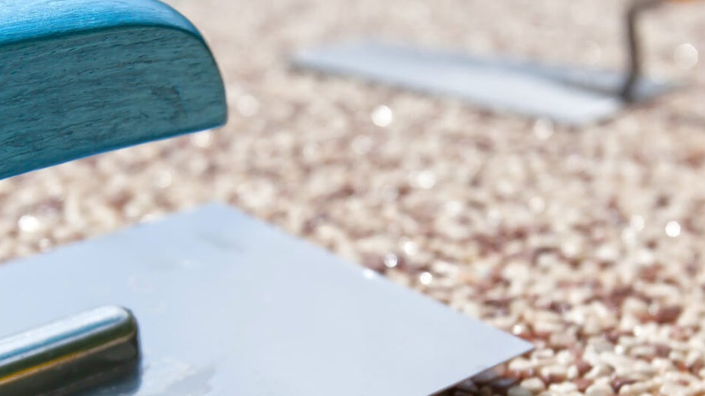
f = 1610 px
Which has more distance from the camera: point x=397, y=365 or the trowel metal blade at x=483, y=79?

the trowel metal blade at x=483, y=79

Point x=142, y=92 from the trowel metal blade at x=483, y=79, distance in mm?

about 326 mm

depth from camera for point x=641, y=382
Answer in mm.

about 444 mm

